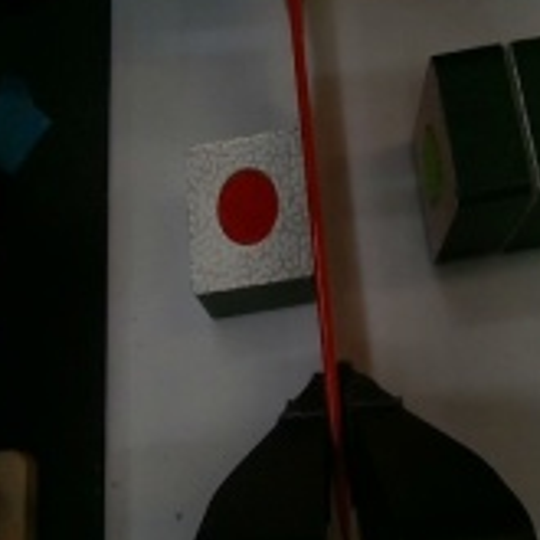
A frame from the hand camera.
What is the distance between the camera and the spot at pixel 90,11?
20.1cm.
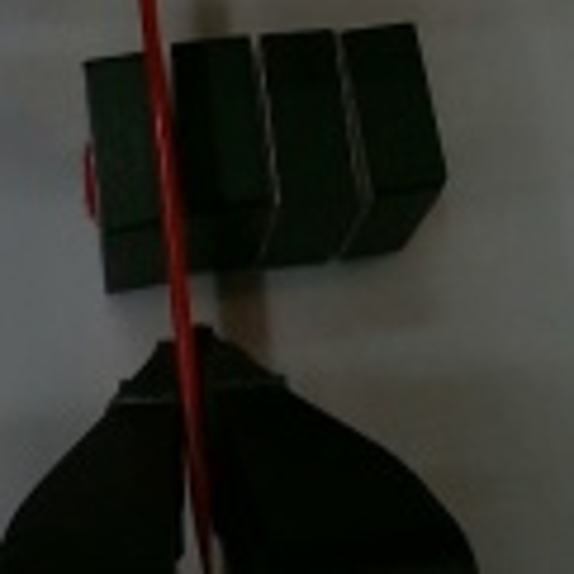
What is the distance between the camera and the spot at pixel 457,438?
20.4cm.
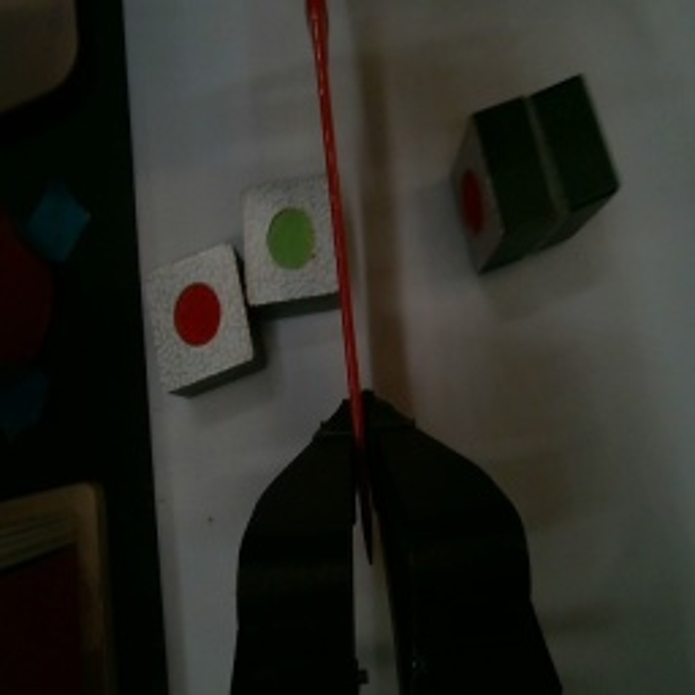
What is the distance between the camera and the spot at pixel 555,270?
18.0cm.
